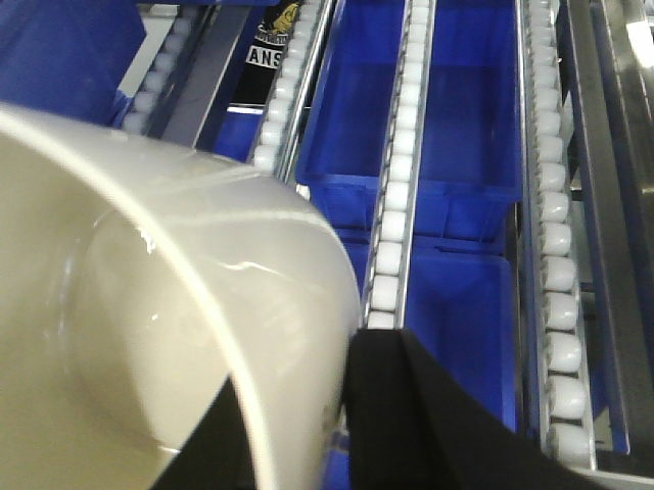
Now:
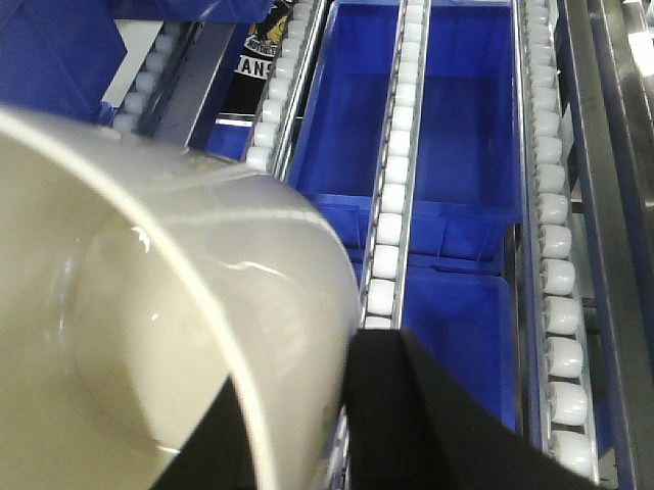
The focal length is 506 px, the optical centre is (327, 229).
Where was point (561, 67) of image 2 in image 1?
[561, 50]
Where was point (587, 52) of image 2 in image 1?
[586, 36]
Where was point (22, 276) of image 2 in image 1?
moved
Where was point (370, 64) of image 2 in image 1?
[376, 53]
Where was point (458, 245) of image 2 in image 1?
[461, 226]
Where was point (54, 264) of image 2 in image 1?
moved
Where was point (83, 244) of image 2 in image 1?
moved
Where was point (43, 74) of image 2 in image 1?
[70, 51]
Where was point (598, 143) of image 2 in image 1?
[595, 120]
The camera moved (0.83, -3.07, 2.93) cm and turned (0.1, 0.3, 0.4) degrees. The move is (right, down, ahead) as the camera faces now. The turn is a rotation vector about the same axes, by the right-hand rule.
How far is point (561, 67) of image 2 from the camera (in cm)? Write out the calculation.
In image 1: (561, 50)
Lens distortion: small
Without the rotation = (561, 50) rotated by (-0.1, -0.3, -0.4) degrees = (556, 50)
Disparity in y = 50 − 67 = -17 px
Pixels from centre = 50 − 229 = -179 px
Depth = (focal length × move down − pixels from centre × move ahead) / disparity = (506 × (-3.07) − (-179) × 2.93) / (-17) = (-1553.42 − (-524.47)) / (-17) = -1028.95 / (-17) = 60.5 cm
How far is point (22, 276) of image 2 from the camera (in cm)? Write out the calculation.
In image 1: it moved, so can't triangulate
Depth by eye ≈ 14.2 cm
